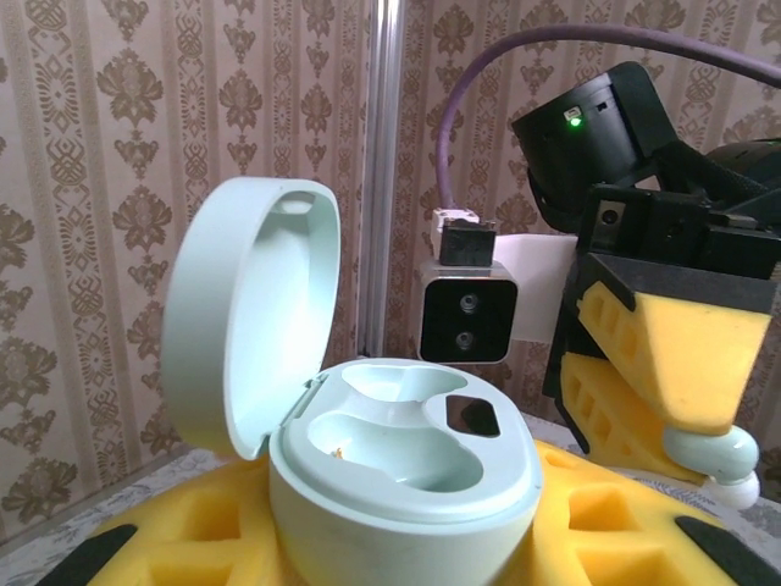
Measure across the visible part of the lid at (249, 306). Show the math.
Actual size ≈ 3.7 cm
Edge pixels: (220, 452), (275, 178)
Size in pixels = √((275 - 220)² + (452 - 178)²) = 279 px
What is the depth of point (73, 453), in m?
0.52
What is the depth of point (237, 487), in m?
0.07
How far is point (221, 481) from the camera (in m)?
0.07
